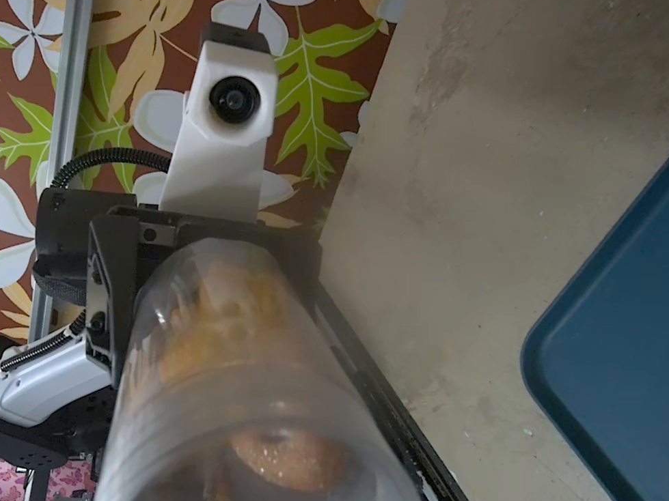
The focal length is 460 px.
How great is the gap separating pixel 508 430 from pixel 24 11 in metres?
0.676

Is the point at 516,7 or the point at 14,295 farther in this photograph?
the point at 14,295

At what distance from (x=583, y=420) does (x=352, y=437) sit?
1.073ft

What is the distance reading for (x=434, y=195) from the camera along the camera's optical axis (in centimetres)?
53.9

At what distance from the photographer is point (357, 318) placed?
628 millimetres

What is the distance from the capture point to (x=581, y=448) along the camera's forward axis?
1.107 ft

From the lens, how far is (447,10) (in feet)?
1.922

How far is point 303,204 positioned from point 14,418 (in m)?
0.525

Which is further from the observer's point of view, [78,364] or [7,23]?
[7,23]

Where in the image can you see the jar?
(251, 483)

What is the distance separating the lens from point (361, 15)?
0.711 m

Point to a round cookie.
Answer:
(290,458)

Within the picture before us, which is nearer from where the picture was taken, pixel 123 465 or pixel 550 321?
pixel 123 465

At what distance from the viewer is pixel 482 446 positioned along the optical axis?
1.379 feet

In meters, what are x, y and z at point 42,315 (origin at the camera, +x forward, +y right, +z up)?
(0.639, -0.456, -0.094)

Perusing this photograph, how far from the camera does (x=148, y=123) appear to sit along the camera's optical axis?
2.082ft

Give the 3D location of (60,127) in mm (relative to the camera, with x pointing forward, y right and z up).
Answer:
(561, -363, 153)

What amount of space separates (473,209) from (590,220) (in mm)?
115

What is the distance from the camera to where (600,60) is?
405 mm
